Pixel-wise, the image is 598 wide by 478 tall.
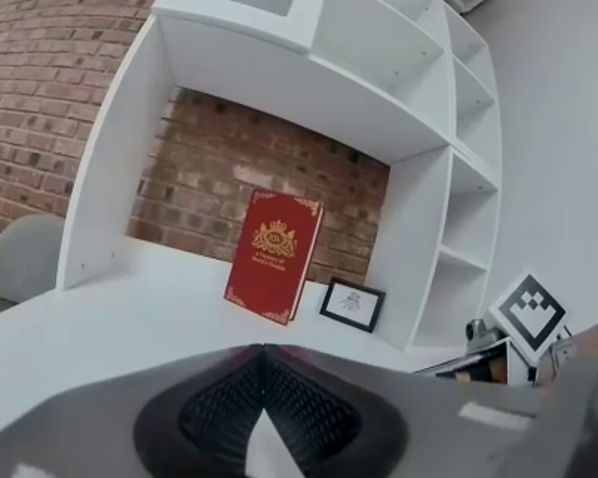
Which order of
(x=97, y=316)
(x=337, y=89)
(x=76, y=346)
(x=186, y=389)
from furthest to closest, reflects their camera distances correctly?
1. (x=337, y=89)
2. (x=97, y=316)
3. (x=76, y=346)
4. (x=186, y=389)

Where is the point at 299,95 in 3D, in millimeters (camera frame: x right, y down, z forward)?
(8, -335, 473)

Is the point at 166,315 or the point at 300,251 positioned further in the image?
the point at 300,251

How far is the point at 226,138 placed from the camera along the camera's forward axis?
0.599 meters

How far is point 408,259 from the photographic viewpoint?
1.825 feet

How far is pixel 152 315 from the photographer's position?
30.6 cm

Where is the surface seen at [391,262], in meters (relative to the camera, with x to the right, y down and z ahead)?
(0.257, 0.064, 0.612)

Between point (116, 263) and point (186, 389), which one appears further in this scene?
point (116, 263)

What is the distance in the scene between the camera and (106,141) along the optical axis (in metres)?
0.267

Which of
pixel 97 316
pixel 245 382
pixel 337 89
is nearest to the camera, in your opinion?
pixel 245 382

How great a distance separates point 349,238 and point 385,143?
32.5cm

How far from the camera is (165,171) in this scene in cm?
54.5

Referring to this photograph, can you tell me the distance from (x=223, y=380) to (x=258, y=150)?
0.655 m

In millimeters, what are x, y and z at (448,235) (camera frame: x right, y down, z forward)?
(537, -12, 743)

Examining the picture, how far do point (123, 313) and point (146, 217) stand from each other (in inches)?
14.02

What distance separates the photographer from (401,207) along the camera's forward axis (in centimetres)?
62.5

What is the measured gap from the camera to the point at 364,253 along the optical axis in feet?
2.613

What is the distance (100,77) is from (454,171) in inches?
43.78

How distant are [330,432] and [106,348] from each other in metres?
0.266

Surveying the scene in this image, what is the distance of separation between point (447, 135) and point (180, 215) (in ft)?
2.414

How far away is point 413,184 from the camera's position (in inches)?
23.56

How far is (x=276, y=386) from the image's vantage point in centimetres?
9.4

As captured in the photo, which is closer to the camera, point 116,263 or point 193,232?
point 116,263
